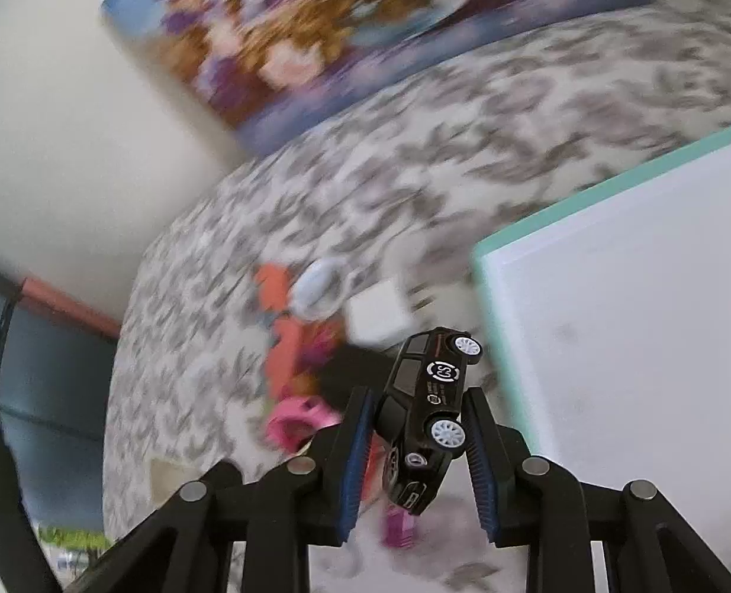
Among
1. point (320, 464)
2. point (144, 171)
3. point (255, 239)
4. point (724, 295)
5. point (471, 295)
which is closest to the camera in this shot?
point (320, 464)

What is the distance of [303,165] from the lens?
16.98 inches

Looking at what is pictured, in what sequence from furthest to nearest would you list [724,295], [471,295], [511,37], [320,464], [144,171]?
1. [144,171]
2. [511,37]
3. [471,295]
4. [724,295]
5. [320,464]

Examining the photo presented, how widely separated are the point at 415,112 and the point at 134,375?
0.627 meters

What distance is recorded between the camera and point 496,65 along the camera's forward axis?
0.299 meters

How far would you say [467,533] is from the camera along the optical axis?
0.171 m

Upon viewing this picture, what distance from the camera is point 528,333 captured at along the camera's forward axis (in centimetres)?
19.4

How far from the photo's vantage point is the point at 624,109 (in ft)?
0.654

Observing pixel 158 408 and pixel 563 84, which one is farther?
pixel 158 408

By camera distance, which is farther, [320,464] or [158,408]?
[158,408]

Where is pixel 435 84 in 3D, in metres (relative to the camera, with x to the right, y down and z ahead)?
(0.069, -0.231, 0.342)

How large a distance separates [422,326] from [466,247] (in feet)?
0.206

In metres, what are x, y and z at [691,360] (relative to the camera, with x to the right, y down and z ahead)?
(0.165, 0.033, 0.129)

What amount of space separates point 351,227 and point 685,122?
298 millimetres

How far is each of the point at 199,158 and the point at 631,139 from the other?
2.214 feet

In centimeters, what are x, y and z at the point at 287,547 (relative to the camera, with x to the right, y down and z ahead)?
(-1.5, 4.4, 5.3)

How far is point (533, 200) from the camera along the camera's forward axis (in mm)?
225

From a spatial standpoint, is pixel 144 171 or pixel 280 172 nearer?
pixel 280 172

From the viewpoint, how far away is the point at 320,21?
0.332 m

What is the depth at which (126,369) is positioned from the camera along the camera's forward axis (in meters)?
0.608

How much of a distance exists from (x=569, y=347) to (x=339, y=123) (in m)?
0.381

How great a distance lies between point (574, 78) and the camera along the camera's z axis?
0.777 ft

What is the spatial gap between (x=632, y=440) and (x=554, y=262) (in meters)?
0.115
